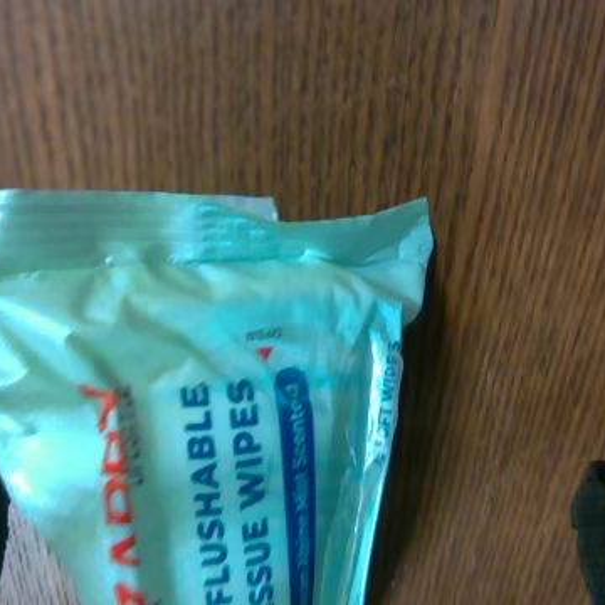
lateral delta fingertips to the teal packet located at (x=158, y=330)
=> left: 19 mm
